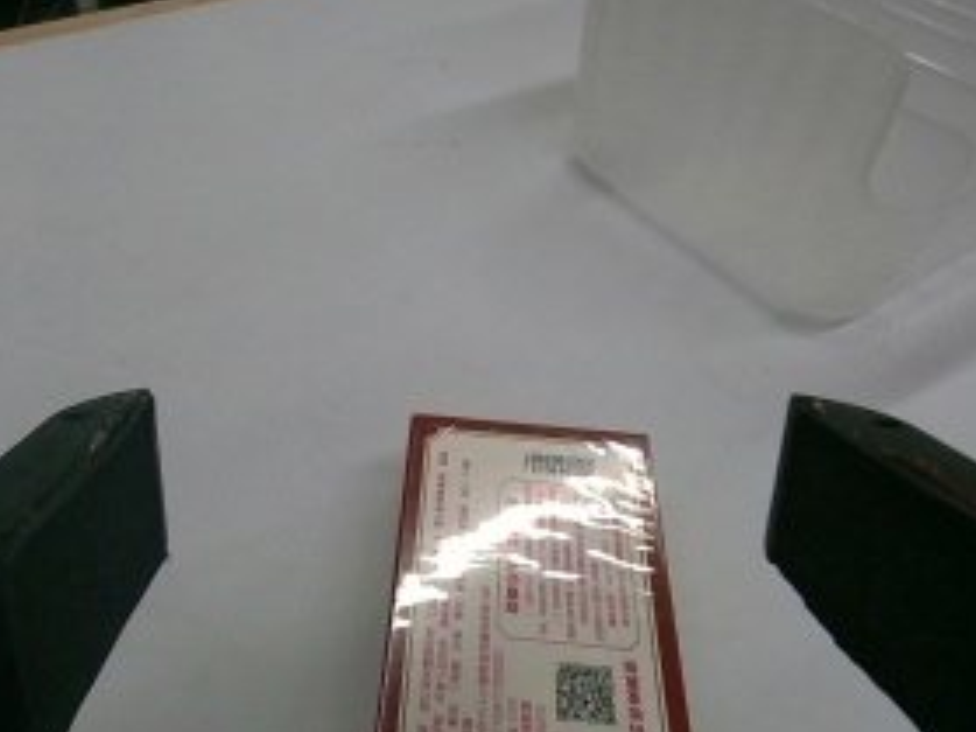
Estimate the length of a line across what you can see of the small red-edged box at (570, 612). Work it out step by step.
Real size ≈ 5.7 cm
Opposite edges: (393, 612), (673, 612)
Apparent size = 673 - 393 = 280 px
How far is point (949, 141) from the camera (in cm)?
22.5
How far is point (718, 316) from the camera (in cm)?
25.0
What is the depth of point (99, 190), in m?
0.291
